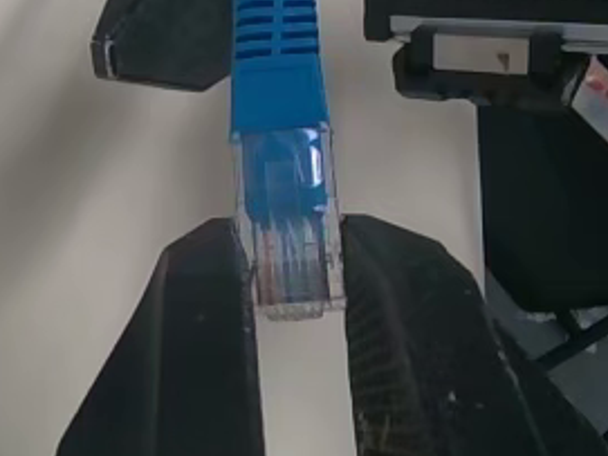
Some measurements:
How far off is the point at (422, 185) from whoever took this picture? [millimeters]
approximately 317 mm

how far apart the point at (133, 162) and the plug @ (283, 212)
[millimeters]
approximately 154 mm

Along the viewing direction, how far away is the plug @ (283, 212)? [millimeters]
approximately 97 mm

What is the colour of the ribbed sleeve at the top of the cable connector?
The ribbed sleeve is blue.

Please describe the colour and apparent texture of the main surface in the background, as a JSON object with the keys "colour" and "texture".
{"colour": "off-white", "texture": "smooth"}

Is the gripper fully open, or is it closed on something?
Closed on an object

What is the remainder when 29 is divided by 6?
The remainder is 5.

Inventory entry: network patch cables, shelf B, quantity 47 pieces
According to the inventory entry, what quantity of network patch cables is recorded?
47 pieces

